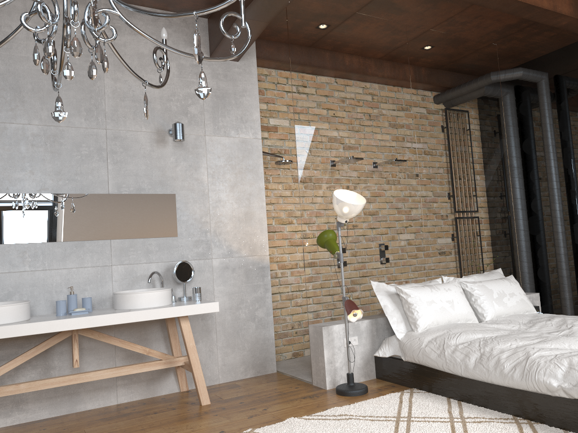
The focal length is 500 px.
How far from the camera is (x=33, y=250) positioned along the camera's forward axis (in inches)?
150

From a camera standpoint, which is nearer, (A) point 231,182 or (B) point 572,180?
(A) point 231,182

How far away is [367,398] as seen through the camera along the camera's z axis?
367 centimetres

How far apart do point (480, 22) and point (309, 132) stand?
237 cm

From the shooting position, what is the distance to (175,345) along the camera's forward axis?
4192 millimetres

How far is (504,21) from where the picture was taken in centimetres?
523

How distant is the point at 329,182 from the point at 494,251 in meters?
2.22

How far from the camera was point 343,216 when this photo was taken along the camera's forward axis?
3.86 m

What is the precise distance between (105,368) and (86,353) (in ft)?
0.63

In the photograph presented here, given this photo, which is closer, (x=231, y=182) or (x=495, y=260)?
(x=231, y=182)

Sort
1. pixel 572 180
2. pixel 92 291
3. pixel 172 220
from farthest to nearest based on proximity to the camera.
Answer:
pixel 572 180, pixel 172 220, pixel 92 291

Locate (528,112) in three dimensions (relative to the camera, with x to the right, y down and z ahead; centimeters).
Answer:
(309, -135, 647)

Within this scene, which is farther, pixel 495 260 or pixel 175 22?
pixel 495 260

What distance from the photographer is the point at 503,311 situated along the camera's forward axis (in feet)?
14.6

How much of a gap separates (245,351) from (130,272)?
127 cm

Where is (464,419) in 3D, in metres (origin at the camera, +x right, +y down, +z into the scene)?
(1.08, 1.25, 3.08)

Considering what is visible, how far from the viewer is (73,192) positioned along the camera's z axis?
3.98 m

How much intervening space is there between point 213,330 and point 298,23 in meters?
2.84

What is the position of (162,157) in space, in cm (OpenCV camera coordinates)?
(-111, -52, 437)

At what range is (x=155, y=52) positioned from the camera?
8.18ft

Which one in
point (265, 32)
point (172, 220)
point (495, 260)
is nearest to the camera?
point (172, 220)

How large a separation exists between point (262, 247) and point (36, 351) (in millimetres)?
2076

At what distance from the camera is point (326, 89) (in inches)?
179
